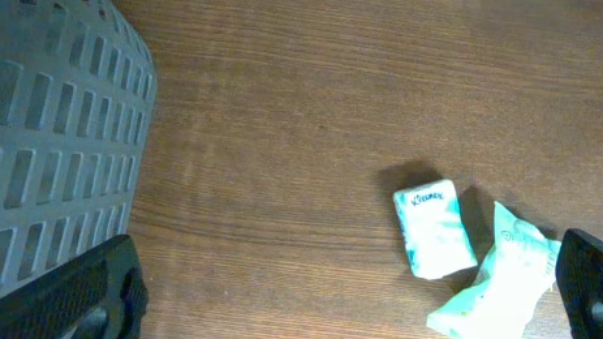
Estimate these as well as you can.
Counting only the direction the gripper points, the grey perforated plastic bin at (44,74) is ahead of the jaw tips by 5.0 inches.
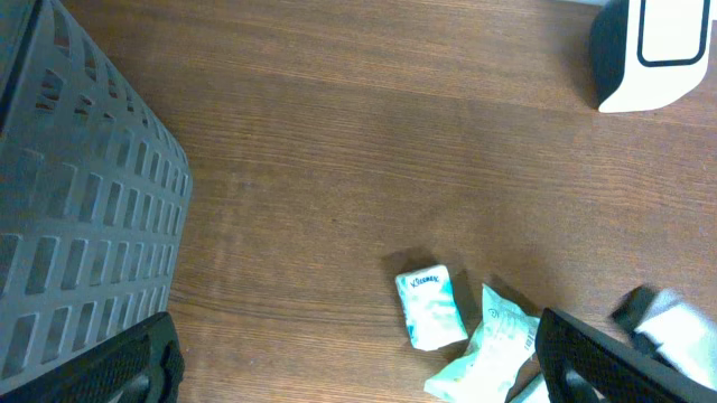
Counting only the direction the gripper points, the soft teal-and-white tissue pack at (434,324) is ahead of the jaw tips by 7.6 inches.
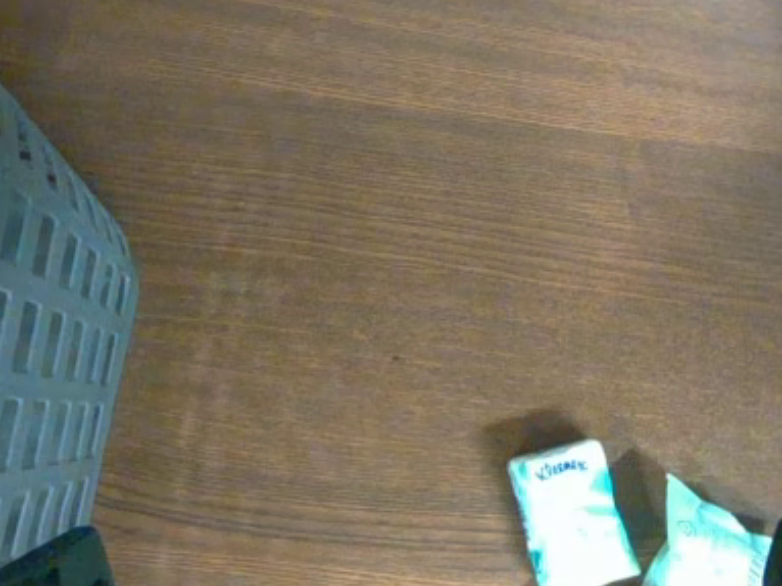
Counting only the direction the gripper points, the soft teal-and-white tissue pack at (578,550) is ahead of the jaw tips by 7.6 inches.
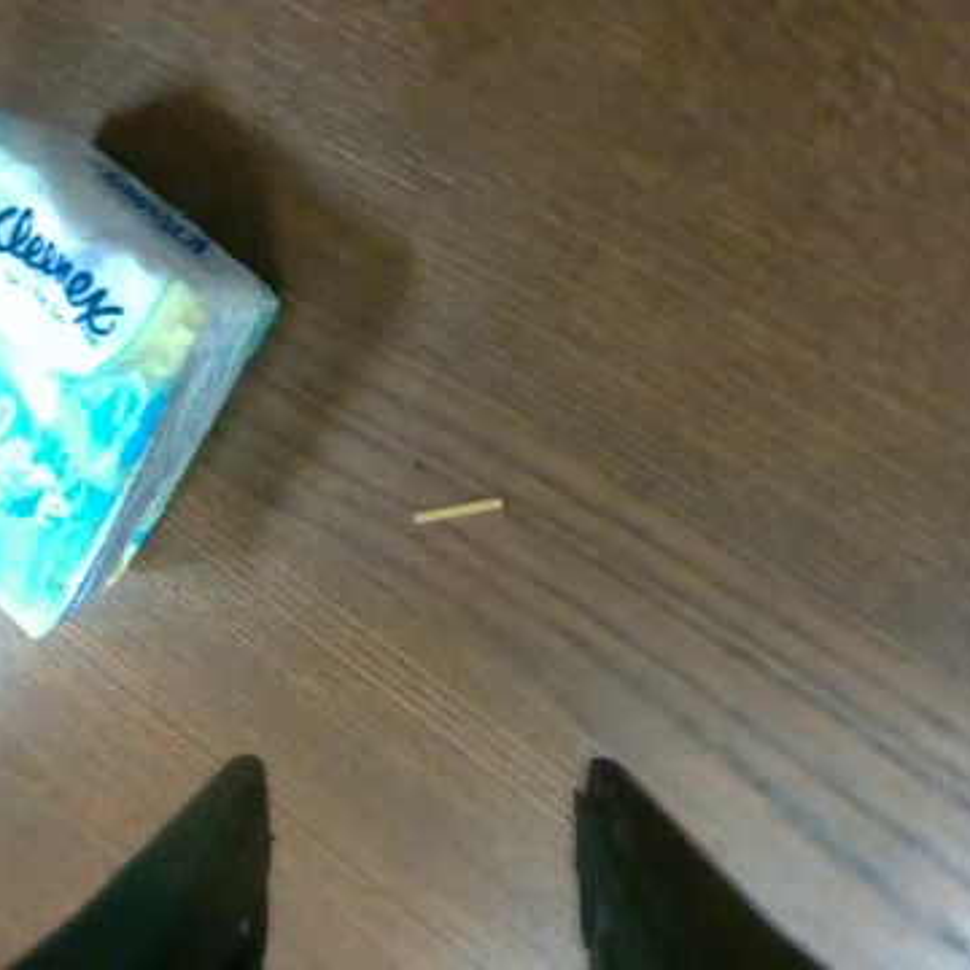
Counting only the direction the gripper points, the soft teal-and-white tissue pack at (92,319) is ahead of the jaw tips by 1.8 inches.
